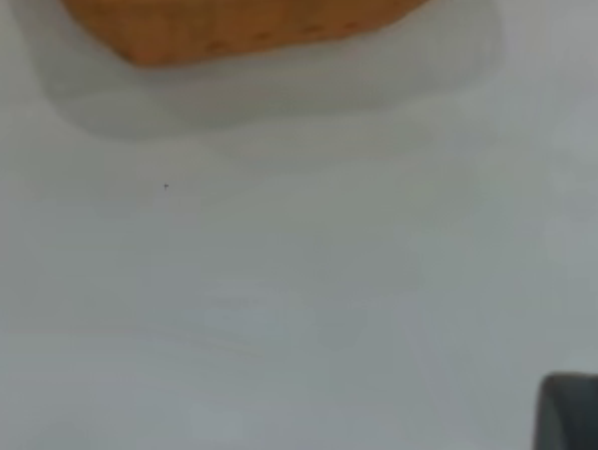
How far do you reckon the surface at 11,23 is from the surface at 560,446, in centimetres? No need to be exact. I'd say 42 centimetres.
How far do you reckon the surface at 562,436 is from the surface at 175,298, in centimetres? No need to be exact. I'd say 34 centimetres.
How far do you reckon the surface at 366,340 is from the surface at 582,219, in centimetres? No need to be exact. I'd say 10 centimetres.
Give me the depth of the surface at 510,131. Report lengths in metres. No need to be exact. I'd say 0.50 metres.
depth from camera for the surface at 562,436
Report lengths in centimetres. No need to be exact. It's about 11 centimetres away.
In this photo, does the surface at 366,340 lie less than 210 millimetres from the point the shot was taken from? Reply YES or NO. NO.
